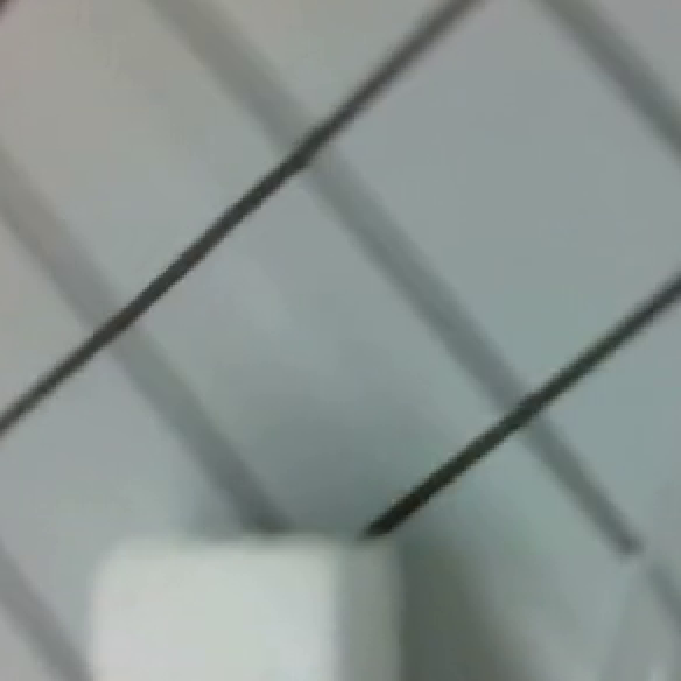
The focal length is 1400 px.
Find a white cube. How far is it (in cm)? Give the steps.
Position in the image: (246, 656)
Edges: (93, 668), (398, 662)
Apparent size = √((398 - 93)² + (668 - 662)²) = 305 px
True size ≈ 4.5 cm
Depth = focal length · true size / apparent size = 1400 · 4.5 / 305 = 20.7 cm
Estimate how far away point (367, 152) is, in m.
0.221
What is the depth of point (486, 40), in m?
0.217
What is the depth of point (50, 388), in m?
0.236
